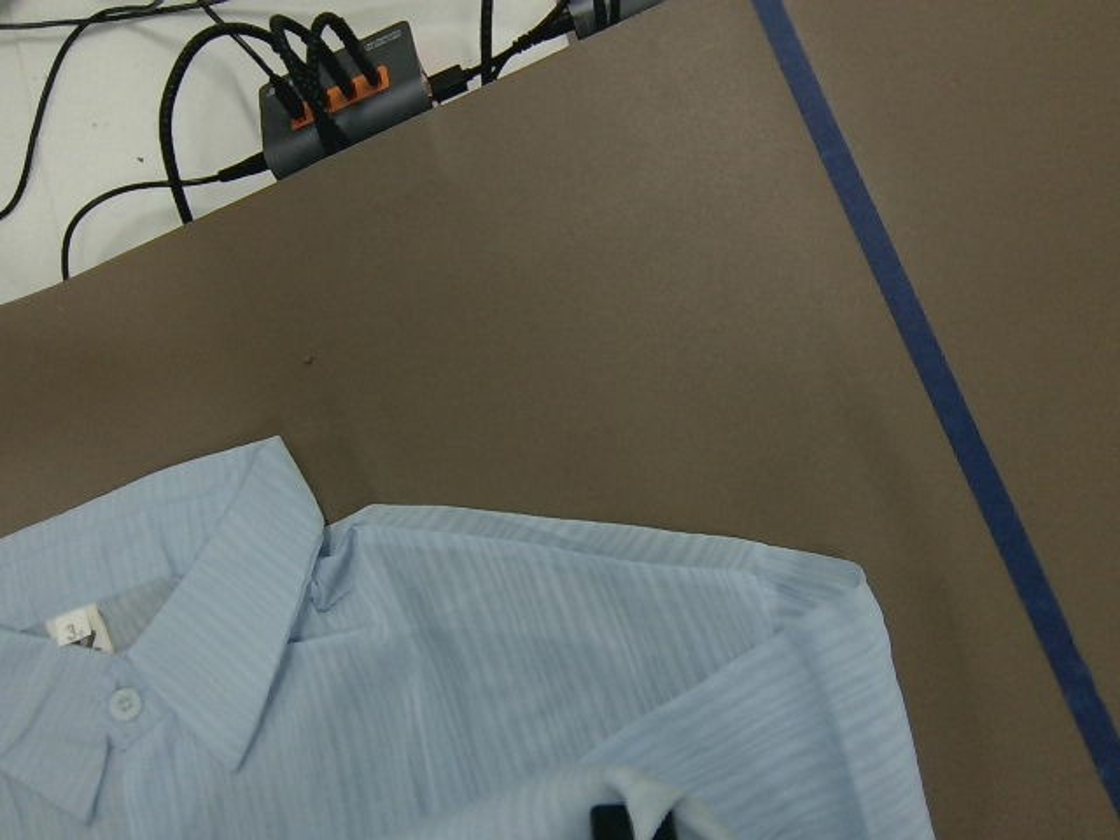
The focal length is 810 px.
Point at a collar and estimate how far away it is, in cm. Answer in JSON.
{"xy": [228, 524], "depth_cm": 31.2}
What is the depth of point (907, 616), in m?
0.27
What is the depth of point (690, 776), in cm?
26.8
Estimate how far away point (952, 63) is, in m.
0.29
